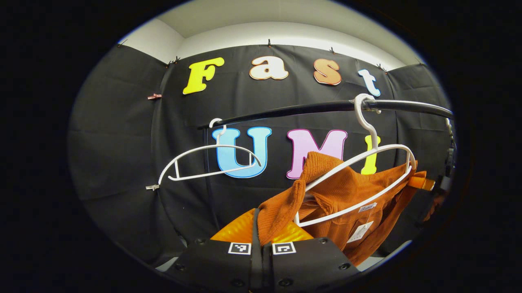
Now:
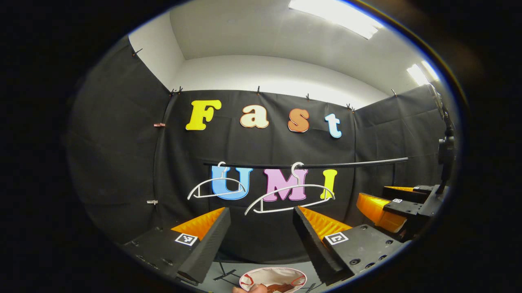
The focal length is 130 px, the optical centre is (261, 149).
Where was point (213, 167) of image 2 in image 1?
[216, 134]
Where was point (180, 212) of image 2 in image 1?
[186, 196]
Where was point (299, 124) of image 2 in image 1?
[328, 75]
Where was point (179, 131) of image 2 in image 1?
[176, 98]
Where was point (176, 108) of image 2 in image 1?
[173, 77]
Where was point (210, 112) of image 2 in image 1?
[211, 71]
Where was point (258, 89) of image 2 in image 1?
[269, 42]
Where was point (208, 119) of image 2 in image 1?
[208, 78]
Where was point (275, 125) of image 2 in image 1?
[297, 76]
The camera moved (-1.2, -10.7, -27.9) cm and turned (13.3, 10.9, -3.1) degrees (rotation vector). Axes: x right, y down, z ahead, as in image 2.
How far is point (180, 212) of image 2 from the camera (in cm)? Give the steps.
Same point in image 1: (186, 196)
Lens distortion: too large to triangulate
Estimated depth ≈ 81.0 cm
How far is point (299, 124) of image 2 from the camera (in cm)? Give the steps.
Same point in image 1: (328, 75)
Lens distortion: too large to triangulate
Estimated depth ≈ 110.9 cm
